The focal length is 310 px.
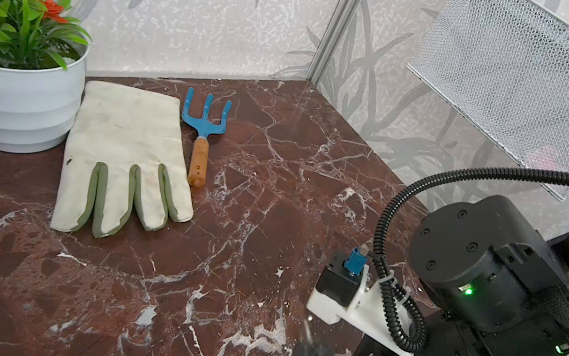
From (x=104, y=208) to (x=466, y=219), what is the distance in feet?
1.153

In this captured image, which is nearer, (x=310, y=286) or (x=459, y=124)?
(x=310, y=286)

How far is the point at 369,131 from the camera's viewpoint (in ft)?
2.666

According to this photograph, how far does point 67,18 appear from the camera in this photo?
0.346m

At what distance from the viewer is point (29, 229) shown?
33.8 centimetres

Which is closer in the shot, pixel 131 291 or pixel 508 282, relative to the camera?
pixel 508 282

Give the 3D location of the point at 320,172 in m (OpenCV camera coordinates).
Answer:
(0.072, -0.010, 0.597)

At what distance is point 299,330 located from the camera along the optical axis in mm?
371

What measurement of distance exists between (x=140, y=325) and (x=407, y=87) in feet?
2.209

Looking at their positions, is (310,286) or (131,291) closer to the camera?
(131,291)

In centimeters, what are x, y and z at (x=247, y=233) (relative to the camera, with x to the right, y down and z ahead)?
(-4.9, 7.1, 43.7)

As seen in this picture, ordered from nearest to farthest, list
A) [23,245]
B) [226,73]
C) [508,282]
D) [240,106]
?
1. [508,282]
2. [23,245]
3. [240,106]
4. [226,73]

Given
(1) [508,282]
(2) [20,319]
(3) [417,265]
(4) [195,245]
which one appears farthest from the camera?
(4) [195,245]

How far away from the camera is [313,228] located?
0.490 m

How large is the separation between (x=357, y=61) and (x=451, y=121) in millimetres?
278

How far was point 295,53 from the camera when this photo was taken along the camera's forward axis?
81.1cm

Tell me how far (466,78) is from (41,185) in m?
0.685

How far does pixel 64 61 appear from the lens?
0.338 meters

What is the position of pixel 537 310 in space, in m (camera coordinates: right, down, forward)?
(0.153, 0.075, 0.176)

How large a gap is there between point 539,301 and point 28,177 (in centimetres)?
48.0

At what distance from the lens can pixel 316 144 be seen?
0.652m

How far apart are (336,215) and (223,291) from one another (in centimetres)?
23.5

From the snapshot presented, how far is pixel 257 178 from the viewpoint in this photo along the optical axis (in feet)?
1.684
